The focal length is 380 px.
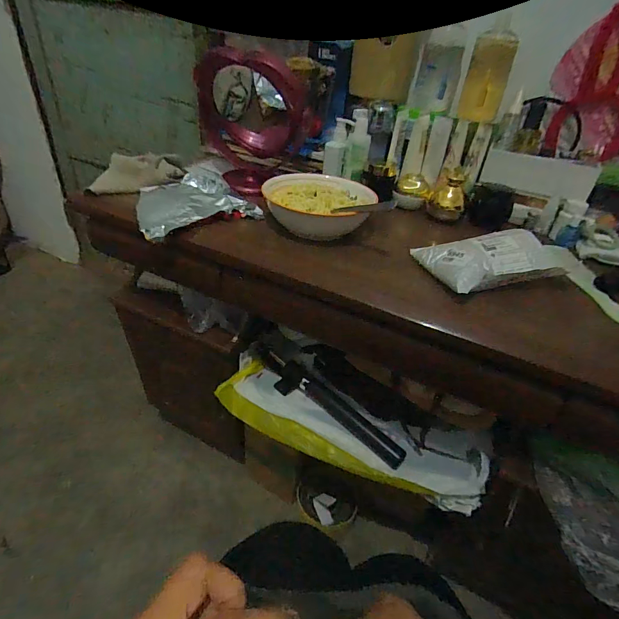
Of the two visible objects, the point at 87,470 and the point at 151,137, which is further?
the point at 151,137

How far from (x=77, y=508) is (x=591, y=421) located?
41.34 inches

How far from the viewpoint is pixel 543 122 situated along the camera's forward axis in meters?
0.713

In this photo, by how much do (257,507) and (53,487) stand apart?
0.500 metres

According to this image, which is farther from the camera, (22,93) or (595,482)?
(22,93)

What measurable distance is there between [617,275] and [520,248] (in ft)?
0.630

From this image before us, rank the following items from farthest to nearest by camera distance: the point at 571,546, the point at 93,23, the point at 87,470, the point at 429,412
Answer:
the point at 93,23, the point at 87,470, the point at 429,412, the point at 571,546

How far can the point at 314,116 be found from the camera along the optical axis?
2.711ft

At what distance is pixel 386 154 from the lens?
745mm

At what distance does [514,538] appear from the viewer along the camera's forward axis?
75.8 cm

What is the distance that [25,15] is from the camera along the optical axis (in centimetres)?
112.3

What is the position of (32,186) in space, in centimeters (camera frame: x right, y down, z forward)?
(-134.5, -59.5, 182.9)

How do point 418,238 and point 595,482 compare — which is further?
point 418,238

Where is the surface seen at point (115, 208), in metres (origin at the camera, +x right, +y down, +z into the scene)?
(-0.343, -0.178, 0.666)

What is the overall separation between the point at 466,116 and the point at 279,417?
67.6cm

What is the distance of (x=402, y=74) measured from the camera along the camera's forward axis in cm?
73.1

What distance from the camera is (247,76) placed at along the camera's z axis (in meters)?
0.806

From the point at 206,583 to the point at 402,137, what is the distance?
75.8cm

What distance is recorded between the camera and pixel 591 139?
689mm

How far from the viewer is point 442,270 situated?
49.1 centimetres

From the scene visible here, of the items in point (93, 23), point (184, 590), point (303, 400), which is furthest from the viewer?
point (93, 23)

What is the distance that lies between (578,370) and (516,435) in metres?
0.132

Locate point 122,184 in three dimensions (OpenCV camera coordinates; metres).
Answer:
(-0.322, -0.214, 0.648)
